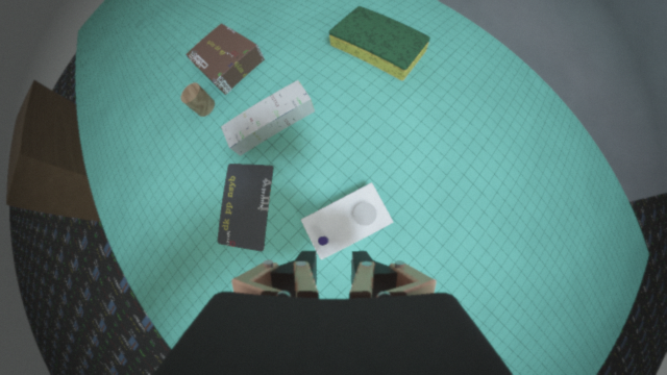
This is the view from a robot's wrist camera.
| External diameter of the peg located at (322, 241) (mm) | 7 mm |
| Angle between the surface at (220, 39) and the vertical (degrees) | 90 degrees |
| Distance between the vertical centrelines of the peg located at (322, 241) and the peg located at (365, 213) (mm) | 40 mm |
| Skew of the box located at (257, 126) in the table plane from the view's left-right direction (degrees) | 30 degrees |
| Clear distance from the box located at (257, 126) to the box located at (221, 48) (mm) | 59 mm |
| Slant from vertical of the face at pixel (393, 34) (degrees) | 90 degrees |
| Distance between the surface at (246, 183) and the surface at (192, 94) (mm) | 123 mm |
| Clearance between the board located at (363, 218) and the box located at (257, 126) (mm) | 94 mm |
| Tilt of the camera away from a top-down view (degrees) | 12 degrees |
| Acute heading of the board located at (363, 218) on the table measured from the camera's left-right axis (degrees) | 27 degrees |
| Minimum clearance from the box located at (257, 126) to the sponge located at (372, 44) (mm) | 75 mm |
